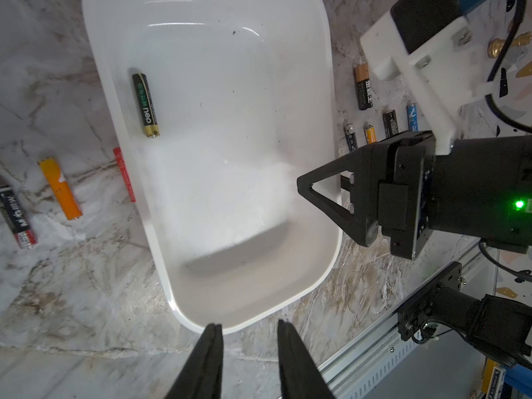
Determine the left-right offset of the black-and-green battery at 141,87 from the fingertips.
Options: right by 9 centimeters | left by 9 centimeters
left by 9 centimeters
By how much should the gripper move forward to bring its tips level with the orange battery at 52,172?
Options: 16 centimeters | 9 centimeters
9 centimeters
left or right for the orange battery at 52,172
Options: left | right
left
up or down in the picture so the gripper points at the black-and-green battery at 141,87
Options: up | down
up
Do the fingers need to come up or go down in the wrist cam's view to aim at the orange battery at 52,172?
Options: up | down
up
